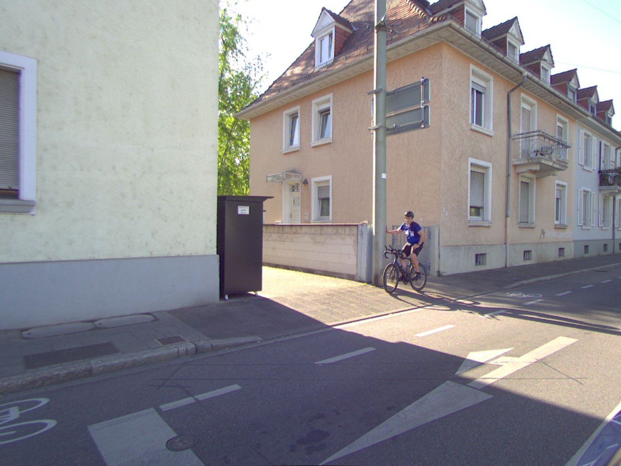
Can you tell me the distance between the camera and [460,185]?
12.8 meters

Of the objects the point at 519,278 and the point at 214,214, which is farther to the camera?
the point at 519,278

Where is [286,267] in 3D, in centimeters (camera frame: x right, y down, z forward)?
(-80, 108, 1268)

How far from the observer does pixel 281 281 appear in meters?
9.67

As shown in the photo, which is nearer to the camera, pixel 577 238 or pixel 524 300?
pixel 524 300

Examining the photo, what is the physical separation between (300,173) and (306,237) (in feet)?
20.7

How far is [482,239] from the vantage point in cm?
1375

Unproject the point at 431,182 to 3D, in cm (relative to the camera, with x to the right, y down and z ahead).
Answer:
(390, -157, 1237)

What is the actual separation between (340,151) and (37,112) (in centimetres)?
1136

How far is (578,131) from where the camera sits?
20.2 metres

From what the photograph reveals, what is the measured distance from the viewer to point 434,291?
9.28 meters

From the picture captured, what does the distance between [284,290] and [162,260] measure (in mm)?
2795

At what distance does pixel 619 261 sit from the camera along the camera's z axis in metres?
18.1

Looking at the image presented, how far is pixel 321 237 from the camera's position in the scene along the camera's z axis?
1125 centimetres

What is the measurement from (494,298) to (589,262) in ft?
39.7

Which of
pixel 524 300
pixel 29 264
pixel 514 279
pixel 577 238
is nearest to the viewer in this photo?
pixel 29 264

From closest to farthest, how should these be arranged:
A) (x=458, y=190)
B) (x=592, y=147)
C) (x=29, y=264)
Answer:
(x=29, y=264) → (x=458, y=190) → (x=592, y=147)

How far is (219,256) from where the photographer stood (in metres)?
7.49

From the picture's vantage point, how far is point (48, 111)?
554 centimetres

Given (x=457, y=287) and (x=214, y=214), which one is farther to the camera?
(x=457, y=287)

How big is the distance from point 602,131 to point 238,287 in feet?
83.2

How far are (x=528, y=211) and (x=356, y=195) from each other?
7.93 m

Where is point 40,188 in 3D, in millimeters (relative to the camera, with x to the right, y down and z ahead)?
(-3839, -616, 5506)
